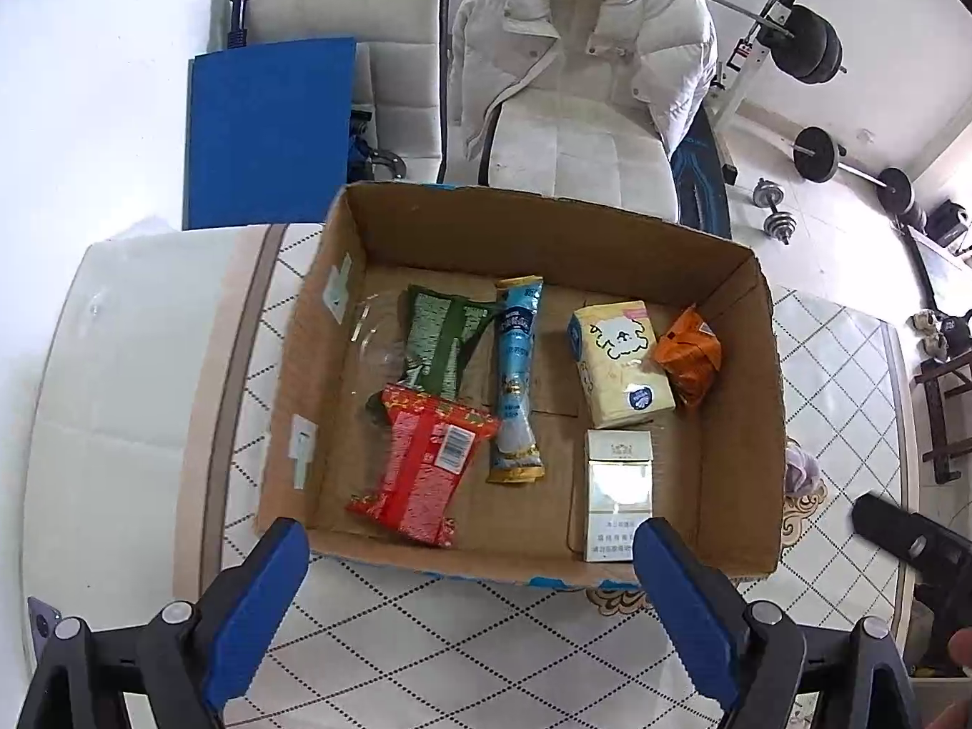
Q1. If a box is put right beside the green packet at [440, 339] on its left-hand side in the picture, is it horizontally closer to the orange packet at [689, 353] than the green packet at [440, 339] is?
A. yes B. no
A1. B

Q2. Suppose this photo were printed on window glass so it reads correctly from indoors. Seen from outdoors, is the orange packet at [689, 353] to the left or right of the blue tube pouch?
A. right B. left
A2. B

